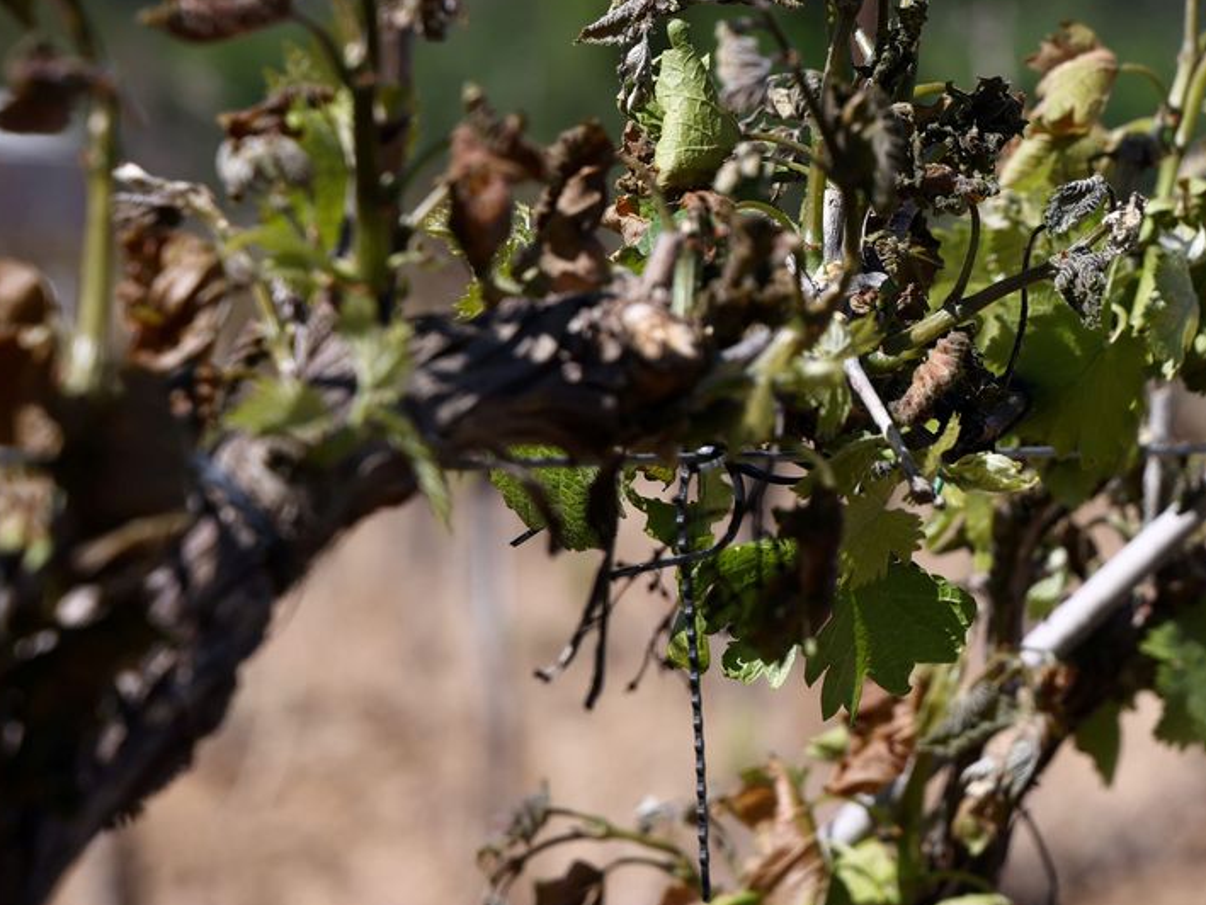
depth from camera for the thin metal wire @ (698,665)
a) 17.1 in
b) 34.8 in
b)
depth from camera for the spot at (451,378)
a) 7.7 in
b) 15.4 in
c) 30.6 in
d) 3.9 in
c)
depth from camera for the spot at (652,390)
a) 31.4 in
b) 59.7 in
a)
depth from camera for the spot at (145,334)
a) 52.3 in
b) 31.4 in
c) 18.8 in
b)
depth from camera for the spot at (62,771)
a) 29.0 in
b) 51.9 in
a)
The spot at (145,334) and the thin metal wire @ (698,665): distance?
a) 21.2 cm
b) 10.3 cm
a)
